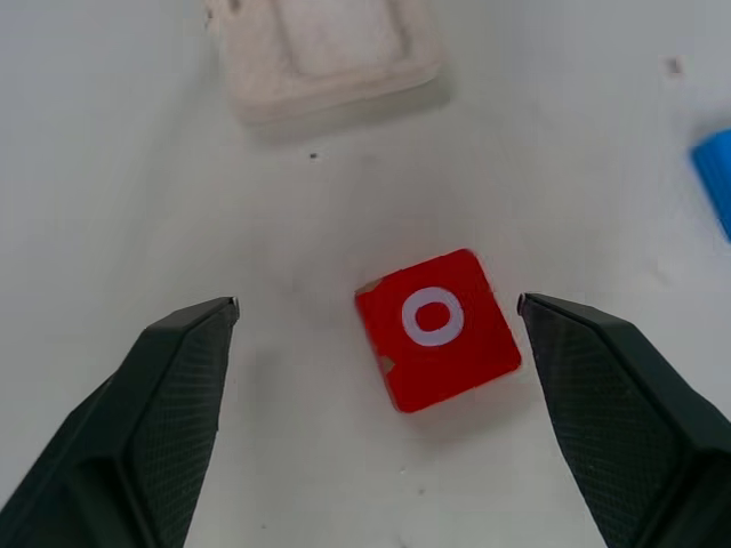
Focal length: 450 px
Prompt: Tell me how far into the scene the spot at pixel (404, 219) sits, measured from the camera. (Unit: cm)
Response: 13.8

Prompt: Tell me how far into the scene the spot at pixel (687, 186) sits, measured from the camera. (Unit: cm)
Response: 14.8

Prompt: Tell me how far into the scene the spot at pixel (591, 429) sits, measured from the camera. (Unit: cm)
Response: 7.5

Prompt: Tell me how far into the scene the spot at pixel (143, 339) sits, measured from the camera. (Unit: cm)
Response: 7.3

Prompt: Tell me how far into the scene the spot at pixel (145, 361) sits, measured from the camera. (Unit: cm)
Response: 6.8

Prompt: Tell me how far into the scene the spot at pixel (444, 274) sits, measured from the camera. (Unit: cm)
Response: 12.0

